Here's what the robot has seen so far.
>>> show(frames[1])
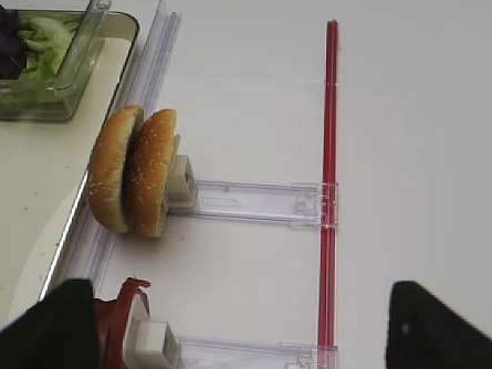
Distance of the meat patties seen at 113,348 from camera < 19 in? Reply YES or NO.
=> YES
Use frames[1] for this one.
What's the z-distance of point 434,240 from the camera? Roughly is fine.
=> about 15 in
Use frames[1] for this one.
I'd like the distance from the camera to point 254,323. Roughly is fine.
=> about 14 in
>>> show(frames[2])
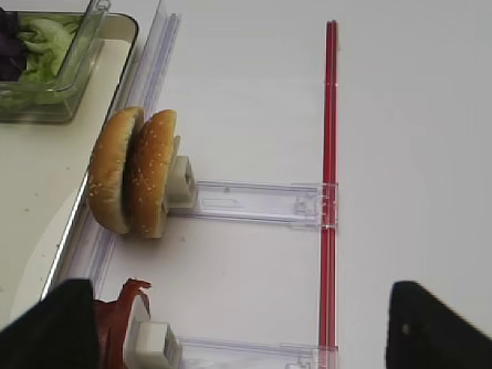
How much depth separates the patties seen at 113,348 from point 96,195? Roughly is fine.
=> about 2 in
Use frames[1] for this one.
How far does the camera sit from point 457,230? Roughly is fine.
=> about 16 in
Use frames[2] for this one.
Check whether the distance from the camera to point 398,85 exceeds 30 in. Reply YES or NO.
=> NO
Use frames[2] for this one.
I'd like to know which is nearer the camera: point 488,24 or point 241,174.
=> point 241,174
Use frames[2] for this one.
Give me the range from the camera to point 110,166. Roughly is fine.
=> about 13 in
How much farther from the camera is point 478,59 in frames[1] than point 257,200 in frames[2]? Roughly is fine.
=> 3 in
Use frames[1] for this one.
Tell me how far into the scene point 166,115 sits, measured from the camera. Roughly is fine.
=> about 15 in
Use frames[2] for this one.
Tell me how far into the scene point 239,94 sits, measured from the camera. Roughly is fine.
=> about 19 in
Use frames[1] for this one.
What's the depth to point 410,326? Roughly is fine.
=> about 4 in
